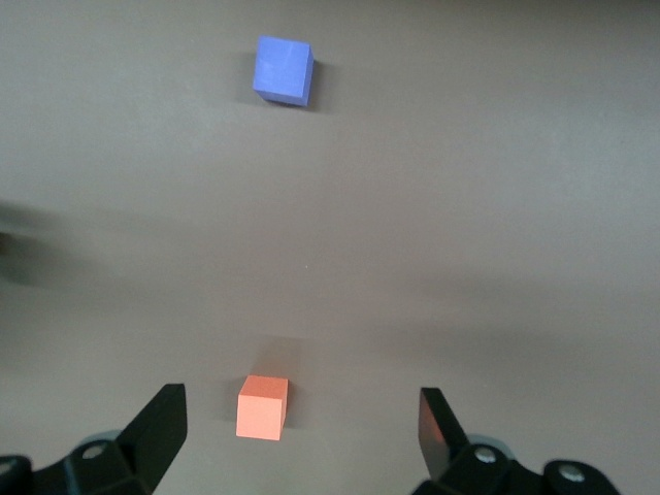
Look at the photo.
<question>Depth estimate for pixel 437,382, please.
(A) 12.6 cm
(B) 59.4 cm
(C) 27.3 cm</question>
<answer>(B)</answer>
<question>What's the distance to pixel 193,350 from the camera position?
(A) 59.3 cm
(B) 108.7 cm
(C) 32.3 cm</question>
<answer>(A)</answer>
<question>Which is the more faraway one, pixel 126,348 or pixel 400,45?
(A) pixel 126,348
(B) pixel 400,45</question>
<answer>(A)</answer>
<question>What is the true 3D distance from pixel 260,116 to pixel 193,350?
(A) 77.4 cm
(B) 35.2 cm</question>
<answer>(B)</answer>
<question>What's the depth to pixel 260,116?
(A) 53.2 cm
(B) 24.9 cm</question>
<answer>(A)</answer>
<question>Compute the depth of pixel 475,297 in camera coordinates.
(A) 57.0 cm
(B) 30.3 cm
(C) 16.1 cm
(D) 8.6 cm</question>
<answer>(A)</answer>
